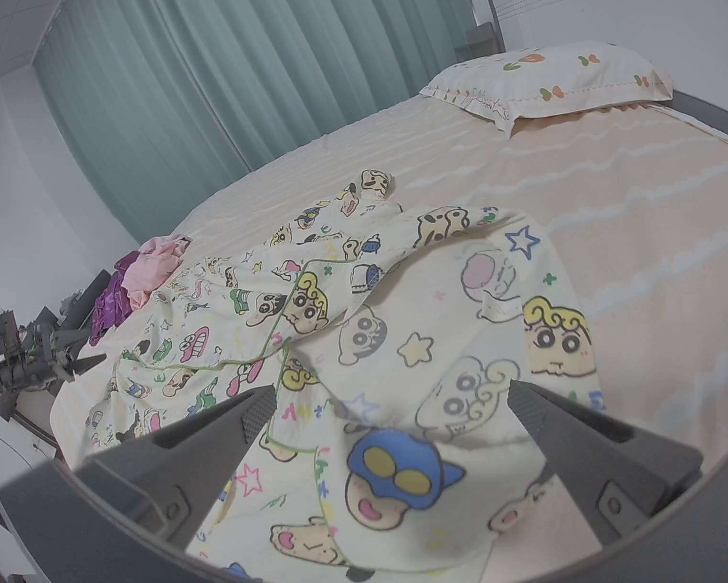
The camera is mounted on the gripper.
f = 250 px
In camera coordinates, the point at (x=492, y=169) has a depth of 24.2cm.
The extra depth of the point at (x=236, y=68) over the point at (x=272, y=220) is 57.7cm.
The estimated depth of the point at (x=425, y=237) from the camera is 16.7cm.
When the point at (x=243, y=146) and the point at (x=508, y=442) are compared by distance to the camera, the closer is the point at (x=508, y=442).
The distance from the camera to the point at (x=344, y=465) comes out to 10.0cm.
The vector from the point at (x=344, y=465) to the point at (x=492, y=169) has a length of 30.5cm.
